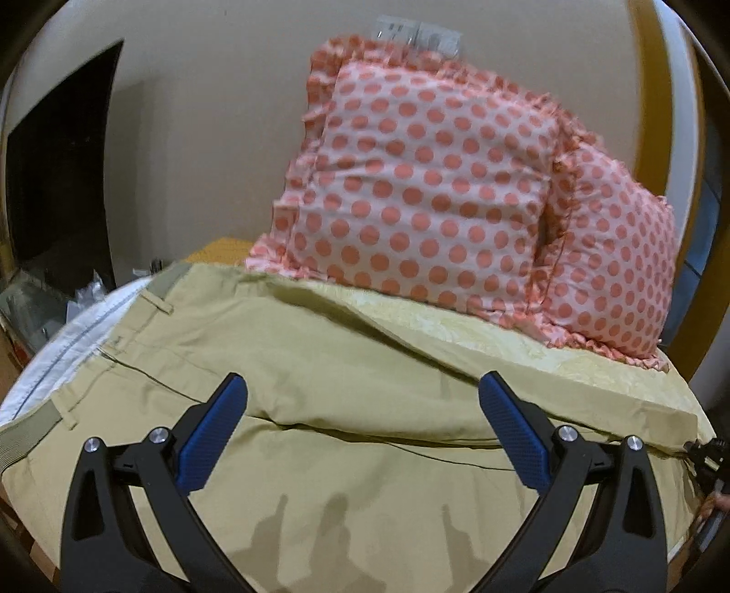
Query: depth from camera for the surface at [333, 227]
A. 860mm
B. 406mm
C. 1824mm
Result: B
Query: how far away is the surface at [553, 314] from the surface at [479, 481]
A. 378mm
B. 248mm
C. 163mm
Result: A
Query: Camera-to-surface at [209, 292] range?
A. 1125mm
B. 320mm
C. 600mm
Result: B
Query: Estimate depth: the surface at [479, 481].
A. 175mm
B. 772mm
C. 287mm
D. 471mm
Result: A
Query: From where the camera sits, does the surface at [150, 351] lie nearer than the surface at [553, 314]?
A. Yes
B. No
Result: A
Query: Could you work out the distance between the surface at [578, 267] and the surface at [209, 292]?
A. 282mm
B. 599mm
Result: B
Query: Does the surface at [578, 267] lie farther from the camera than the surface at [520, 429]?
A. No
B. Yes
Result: B
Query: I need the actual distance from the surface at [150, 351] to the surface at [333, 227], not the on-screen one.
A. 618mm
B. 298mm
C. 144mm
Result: B
